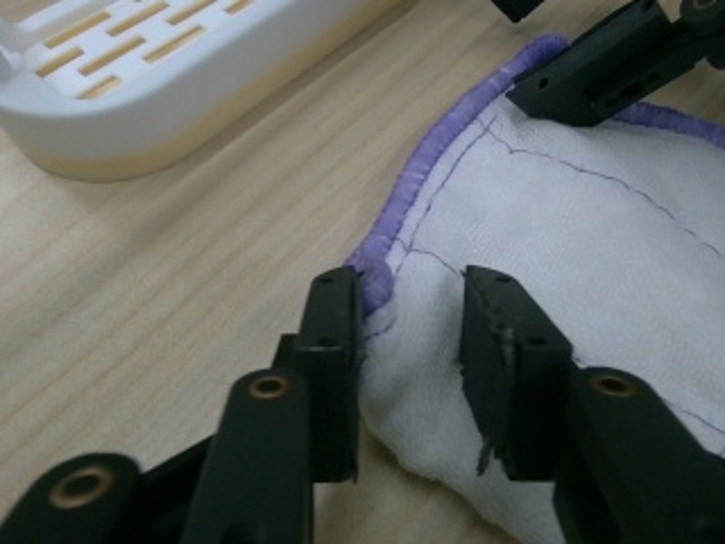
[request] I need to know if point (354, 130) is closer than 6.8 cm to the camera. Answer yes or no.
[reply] No
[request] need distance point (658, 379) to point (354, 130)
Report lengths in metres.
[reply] 0.104 m
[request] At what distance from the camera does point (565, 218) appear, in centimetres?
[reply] 11.1 cm
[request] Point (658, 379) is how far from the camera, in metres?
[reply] 0.092 m
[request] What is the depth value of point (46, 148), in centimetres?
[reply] 12.9 cm
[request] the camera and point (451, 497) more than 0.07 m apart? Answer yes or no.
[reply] Yes
